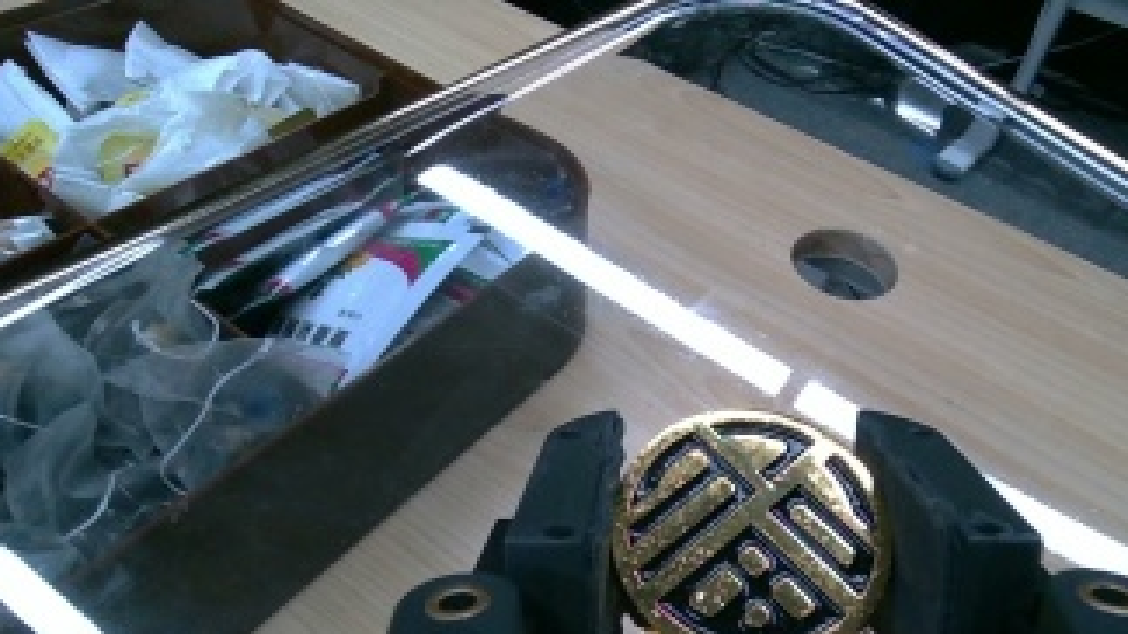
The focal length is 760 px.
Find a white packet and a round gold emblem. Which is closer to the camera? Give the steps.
White packet: at (81, 67), depth ≈ 30.8 cm
Round gold emblem: at (750, 541), depth ≈ 8.8 cm
Compare the depths: 8.8 < 30.8
Closer: round gold emblem
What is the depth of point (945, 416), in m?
0.299
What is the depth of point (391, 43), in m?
0.441
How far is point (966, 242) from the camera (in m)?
0.372
